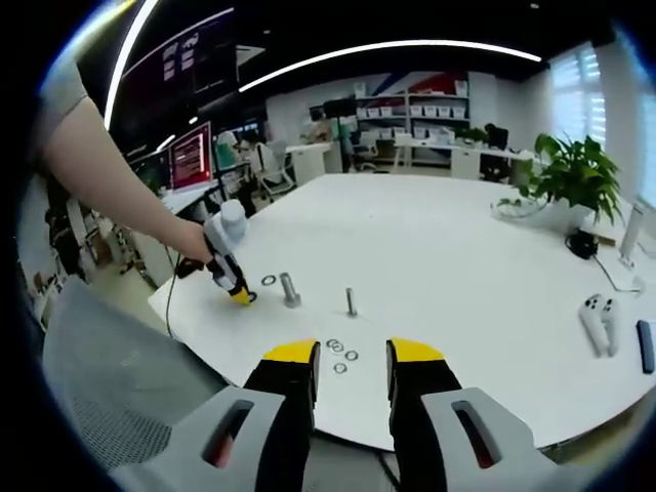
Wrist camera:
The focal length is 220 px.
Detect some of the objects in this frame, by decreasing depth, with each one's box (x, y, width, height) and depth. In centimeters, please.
white storage box: [354, 82, 12, 16]; 470.8 cm
white storage box: [410, 105, 13, 12]; 439.6 cm
white storage box: [455, 81, 13, 16]; 357.2 cm
metal bolt: [280, 273, 20, 36]; 37.8 cm

